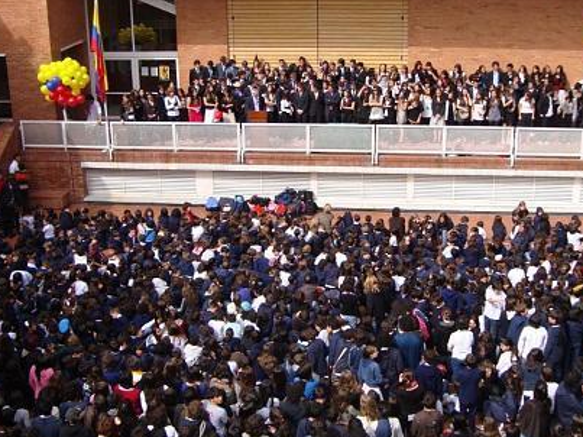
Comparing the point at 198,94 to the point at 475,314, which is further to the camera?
the point at 198,94

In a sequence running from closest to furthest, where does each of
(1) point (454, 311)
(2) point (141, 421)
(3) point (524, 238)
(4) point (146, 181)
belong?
1. (2) point (141, 421)
2. (1) point (454, 311)
3. (3) point (524, 238)
4. (4) point (146, 181)

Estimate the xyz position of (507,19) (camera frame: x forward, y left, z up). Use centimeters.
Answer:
(2339, -600, 554)

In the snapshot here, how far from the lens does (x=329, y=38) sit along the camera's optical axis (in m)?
24.3

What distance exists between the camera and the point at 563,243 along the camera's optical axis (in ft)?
48.0

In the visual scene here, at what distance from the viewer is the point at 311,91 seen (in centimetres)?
2048

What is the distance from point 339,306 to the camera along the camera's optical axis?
458 inches

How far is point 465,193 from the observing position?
19.5 metres

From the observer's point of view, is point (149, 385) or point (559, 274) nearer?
point (149, 385)

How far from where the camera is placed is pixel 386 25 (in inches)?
943

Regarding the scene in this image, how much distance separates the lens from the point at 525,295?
11282 mm

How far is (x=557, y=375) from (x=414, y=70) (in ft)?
42.9

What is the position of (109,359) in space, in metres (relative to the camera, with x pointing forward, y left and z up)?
(9.42, 2.02, -1.57)

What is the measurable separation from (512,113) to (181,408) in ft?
46.1

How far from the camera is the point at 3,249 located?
15.1m

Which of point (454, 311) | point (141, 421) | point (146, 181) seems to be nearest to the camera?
point (141, 421)

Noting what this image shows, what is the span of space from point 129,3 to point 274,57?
4.80 metres

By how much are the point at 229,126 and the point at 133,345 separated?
10.3 m

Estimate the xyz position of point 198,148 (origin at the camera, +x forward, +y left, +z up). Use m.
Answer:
(20.09, 2.20, 1.67)

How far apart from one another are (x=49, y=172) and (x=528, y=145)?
448 inches

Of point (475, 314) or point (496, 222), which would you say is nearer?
point (475, 314)

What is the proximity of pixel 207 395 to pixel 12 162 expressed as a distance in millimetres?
12842

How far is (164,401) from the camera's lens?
872cm
